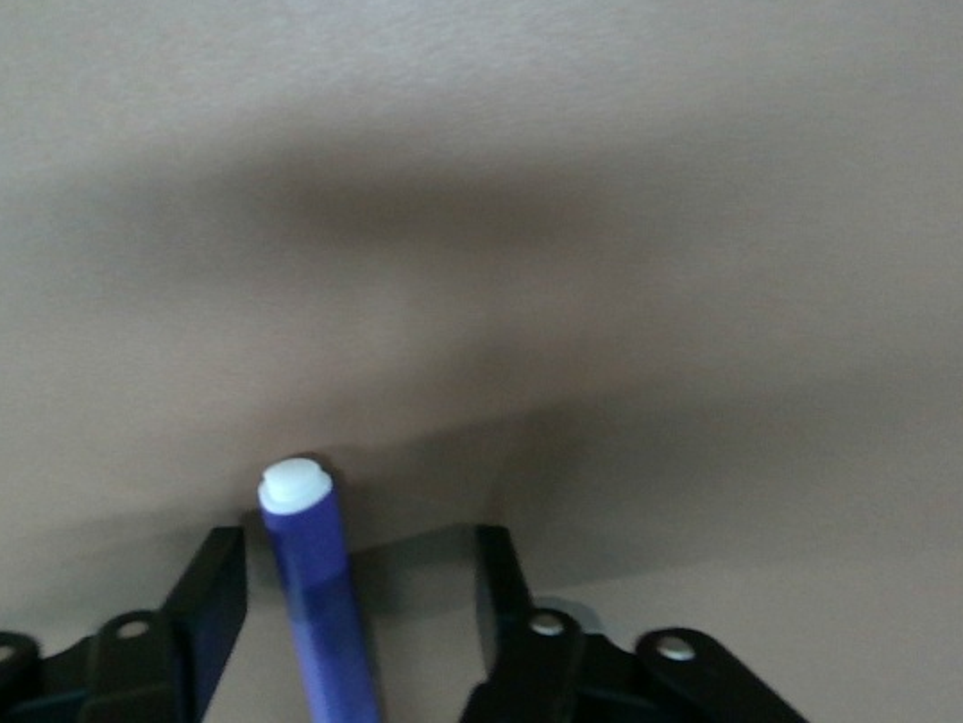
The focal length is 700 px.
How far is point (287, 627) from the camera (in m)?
0.16
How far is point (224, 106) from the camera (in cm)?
12.7
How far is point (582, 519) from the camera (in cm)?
15.0
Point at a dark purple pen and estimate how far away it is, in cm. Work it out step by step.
Location: (319, 587)
Opposite edges: (287, 599), (352, 586)
Apparent span = √((352 − 287)² + (599 − 586)²) = 66 px
Actual span ≈ 1.4 cm
Depth = focal length × actual span ÷ apparent span = 700 × 1.4 ÷ 66 = 14.8 cm
